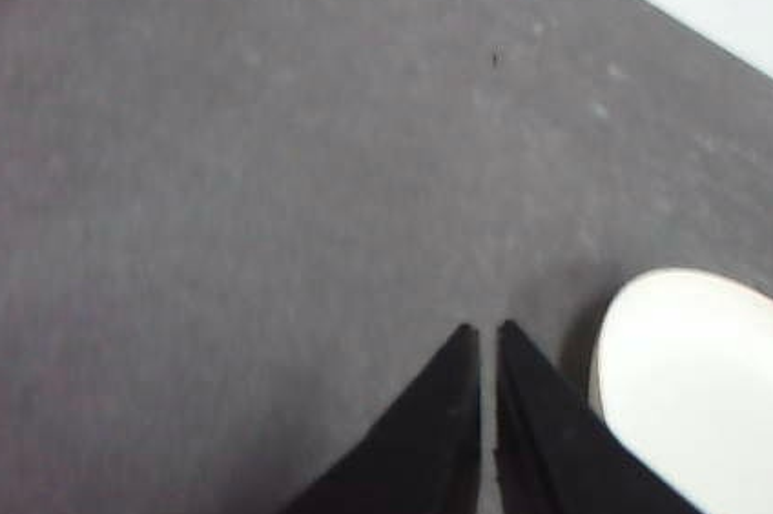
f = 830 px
Prompt: What forward distance along the approach axis separates the fingertips from the white plate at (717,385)? (in m)
Response: Something like 0.194 m.

Prompt: In the photo, does the white plate appear to the left of the hand? (yes/no)
Response: No

Prompt: Up or down relative to the camera picture to get the arm pointing at the white plate?
Response: Down, in its own frame.

